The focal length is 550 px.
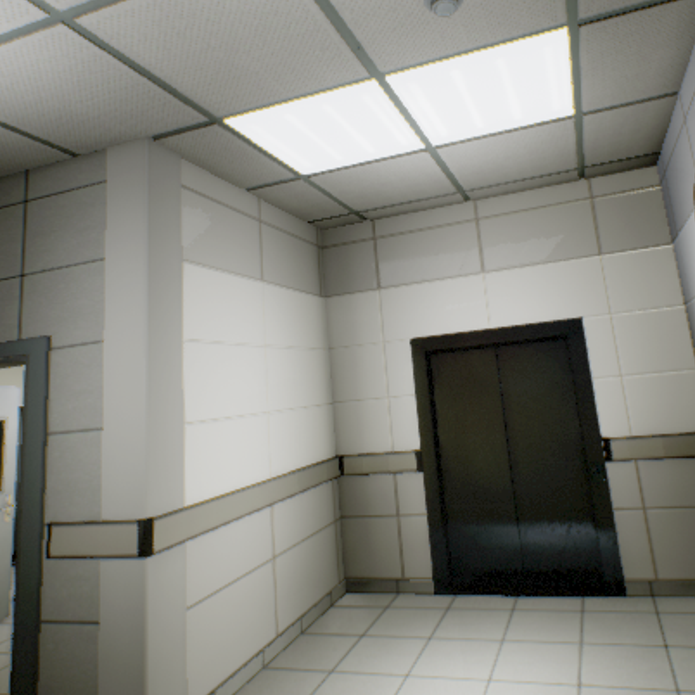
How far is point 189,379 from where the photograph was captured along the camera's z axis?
3.57 metres

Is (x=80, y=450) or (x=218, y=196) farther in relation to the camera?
(x=218, y=196)

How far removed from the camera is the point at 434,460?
4.87 meters

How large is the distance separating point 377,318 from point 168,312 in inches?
87.2

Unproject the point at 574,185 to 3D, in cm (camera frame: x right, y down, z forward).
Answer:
(197, -140, 445)

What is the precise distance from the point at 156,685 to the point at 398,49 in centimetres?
338

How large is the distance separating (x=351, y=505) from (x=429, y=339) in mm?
1634

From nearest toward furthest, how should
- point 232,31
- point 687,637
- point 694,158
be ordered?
point 232,31
point 694,158
point 687,637

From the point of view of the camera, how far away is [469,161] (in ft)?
12.8

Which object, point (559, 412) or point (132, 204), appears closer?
point (132, 204)

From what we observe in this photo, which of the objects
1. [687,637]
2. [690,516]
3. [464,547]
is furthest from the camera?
[464,547]

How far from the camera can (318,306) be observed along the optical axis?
5.25 meters

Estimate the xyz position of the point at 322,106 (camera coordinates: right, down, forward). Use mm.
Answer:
(-137, -1380, 3024)

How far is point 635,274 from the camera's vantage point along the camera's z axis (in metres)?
4.24

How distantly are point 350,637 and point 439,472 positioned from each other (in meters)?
1.39

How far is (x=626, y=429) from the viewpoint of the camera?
14.0ft

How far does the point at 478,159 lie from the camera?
3.89 metres

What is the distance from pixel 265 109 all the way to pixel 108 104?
0.80 metres

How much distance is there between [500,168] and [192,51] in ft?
8.15

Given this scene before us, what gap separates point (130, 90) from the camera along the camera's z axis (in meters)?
2.81

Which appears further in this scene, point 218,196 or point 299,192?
point 299,192

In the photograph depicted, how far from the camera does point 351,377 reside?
17.2 ft

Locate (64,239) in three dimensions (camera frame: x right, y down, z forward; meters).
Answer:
(-1.71, -0.69, 3.57)
